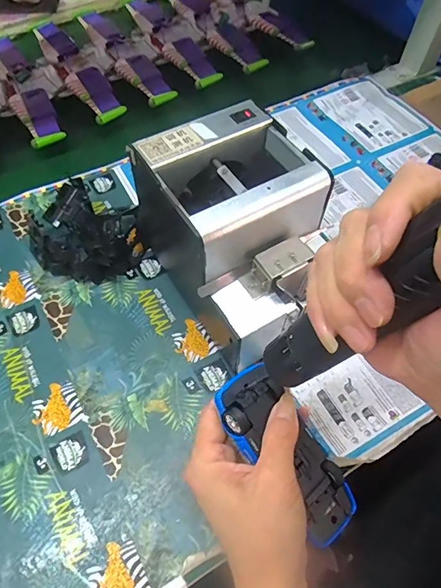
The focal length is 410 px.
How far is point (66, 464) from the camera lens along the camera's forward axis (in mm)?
344

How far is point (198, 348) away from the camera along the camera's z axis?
1.317ft

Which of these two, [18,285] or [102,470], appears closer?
[102,470]

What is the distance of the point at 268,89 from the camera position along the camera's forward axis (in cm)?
66.3

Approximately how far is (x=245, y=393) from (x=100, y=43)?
0.62 metres

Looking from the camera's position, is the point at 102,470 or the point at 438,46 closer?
the point at 102,470

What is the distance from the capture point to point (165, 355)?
39.6cm

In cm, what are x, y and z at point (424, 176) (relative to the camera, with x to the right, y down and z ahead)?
(8.5, -4.9, 17.1)

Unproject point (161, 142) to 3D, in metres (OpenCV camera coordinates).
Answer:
(-0.049, -0.126, 0.339)

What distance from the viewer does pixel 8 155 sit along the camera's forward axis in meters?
0.58

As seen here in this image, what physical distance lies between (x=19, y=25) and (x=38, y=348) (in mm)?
648

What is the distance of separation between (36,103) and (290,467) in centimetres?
56.6

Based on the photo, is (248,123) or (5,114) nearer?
(248,123)

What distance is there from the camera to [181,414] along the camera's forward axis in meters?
0.37

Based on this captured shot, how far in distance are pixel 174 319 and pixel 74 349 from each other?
10.1 centimetres

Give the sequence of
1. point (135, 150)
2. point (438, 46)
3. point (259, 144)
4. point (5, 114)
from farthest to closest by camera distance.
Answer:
point (438, 46) > point (5, 114) > point (259, 144) > point (135, 150)

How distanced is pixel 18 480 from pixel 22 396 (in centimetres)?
7.2

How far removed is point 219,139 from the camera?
1.127 ft

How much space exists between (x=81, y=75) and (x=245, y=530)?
0.61 meters

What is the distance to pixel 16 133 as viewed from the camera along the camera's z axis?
59.4 cm

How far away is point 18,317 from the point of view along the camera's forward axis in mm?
417

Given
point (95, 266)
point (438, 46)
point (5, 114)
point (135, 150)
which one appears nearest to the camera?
point (135, 150)

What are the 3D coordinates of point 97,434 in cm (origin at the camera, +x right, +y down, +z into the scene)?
(-10.8, 12.3, 35.8)
